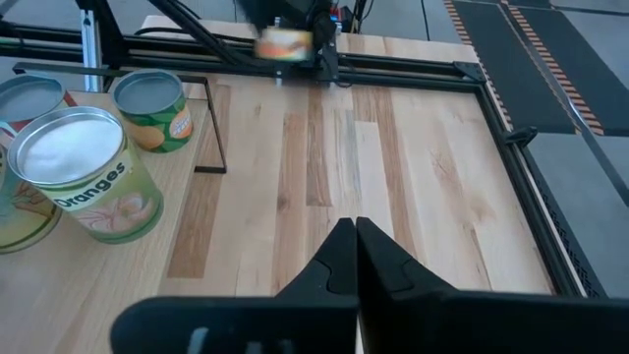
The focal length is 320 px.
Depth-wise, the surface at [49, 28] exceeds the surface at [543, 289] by 15.6 cm.
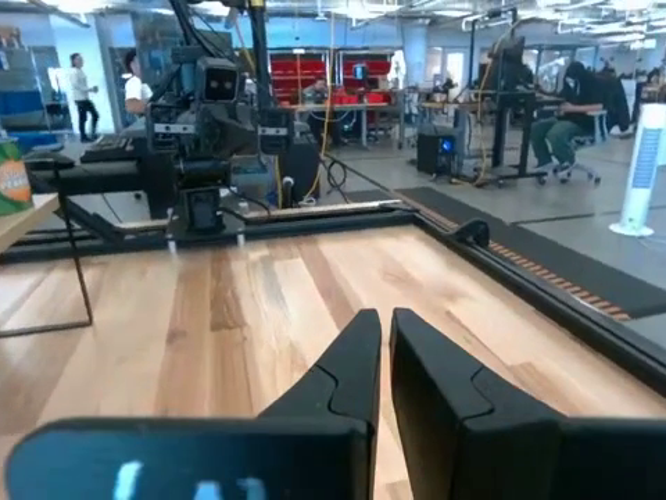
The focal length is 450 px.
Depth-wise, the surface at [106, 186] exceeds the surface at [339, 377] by 105.5 cm.
